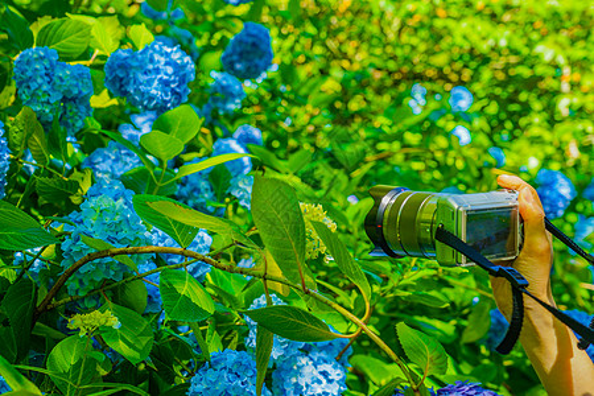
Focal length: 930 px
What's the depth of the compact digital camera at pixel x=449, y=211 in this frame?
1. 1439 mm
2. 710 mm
2
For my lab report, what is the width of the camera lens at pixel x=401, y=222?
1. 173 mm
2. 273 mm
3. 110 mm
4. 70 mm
4
